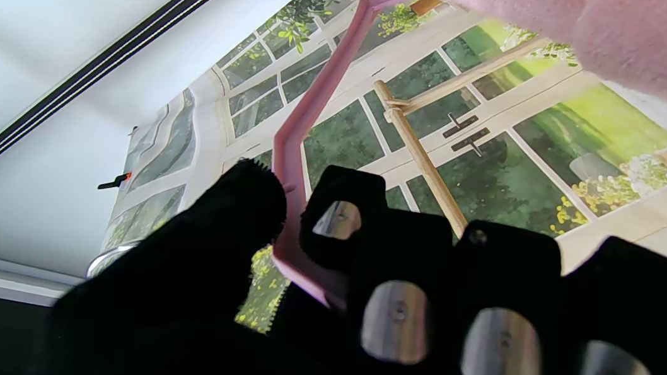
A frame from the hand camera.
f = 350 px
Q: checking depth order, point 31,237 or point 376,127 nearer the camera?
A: point 376,127
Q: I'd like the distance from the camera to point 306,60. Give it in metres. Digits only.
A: 0.934
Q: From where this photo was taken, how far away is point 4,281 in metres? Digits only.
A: 1.020
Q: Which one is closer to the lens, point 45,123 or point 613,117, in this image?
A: point 613,117
